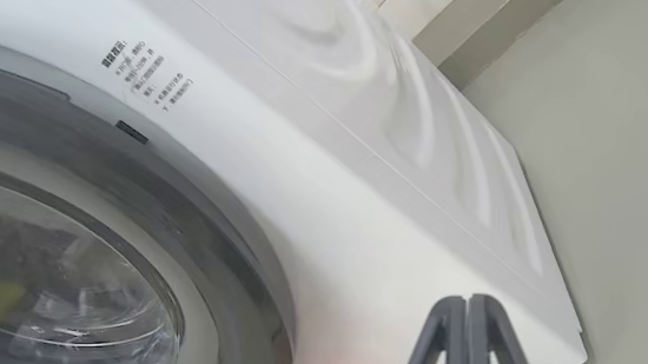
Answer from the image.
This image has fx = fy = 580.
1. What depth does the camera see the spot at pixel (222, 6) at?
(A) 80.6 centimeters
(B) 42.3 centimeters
B
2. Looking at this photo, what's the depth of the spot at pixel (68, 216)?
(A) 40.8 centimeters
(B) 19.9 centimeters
A
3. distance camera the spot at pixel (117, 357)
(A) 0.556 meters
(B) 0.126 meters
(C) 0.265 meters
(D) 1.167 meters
A
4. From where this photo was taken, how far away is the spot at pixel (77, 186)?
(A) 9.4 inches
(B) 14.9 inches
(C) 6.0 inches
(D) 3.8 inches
B
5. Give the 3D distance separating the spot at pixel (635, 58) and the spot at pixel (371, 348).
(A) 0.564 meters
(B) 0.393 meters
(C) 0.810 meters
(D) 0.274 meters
A
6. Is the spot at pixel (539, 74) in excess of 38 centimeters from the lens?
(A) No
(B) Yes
B
